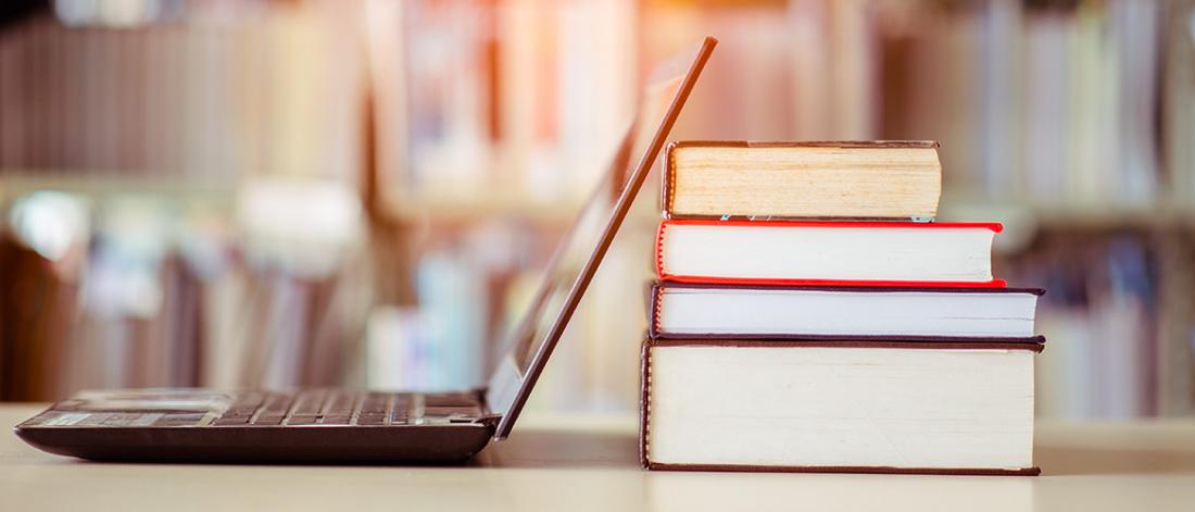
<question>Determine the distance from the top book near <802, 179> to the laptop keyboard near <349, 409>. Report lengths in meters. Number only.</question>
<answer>0.26</answer>
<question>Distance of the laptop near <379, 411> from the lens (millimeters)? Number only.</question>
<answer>906</answer>
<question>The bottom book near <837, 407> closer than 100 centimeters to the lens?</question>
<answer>Yes.</answer>
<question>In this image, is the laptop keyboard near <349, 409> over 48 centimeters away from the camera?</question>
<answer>Yes.</answer>
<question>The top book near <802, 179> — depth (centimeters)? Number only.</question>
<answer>86</answer>
